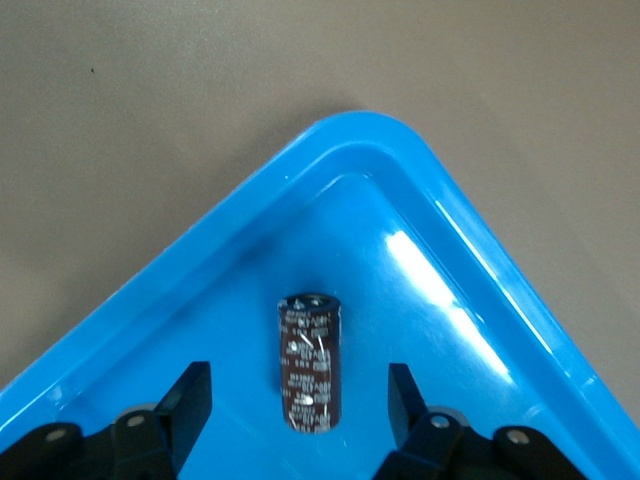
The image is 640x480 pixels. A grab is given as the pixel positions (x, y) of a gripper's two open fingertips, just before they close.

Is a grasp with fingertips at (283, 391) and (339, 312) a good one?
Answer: No

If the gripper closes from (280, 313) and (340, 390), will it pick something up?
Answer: No

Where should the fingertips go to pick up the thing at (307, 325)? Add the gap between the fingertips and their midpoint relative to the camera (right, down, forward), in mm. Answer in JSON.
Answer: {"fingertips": [[260, 353], [361, 351]], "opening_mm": 52, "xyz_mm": [-6, 56, 199]}

